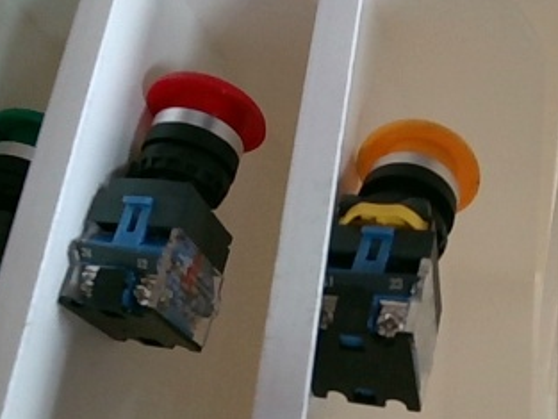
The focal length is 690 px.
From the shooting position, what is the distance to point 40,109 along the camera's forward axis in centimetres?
25.6

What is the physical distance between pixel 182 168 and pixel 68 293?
4.6cm

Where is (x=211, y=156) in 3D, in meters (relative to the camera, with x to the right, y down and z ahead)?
(-0.019, -0.015, 0.203)

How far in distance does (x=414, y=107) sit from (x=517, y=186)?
0.137 ft

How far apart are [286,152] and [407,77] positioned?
0.152 feet

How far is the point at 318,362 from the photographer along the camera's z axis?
16.2cm

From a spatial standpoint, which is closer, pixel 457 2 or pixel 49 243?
pixel 49 243

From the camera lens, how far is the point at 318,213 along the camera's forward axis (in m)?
0.163

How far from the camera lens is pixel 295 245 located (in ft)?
0.530

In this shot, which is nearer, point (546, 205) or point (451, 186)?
point (451, 186)

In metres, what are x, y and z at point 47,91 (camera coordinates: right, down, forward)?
(-0.082, -0.042, 0.257)

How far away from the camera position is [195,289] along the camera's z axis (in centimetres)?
19.2

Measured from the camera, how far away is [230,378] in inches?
8.26

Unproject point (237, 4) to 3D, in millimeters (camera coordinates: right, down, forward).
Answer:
(-13, -67, 235)

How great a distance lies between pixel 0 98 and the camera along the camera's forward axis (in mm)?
245

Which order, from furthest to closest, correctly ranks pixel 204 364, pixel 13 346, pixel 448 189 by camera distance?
pixel 204 364, pixel 448 189, pixel 13 346

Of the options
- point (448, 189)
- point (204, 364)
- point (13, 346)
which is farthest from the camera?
point (204, 364)

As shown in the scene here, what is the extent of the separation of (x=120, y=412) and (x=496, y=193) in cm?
13.4

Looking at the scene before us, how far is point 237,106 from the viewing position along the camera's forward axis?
20.8 centimetres

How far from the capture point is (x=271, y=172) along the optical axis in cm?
22.9

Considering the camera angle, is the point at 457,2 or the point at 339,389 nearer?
the point at 339,389

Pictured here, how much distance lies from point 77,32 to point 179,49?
0.134 feet

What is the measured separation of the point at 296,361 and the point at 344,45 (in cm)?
8.2
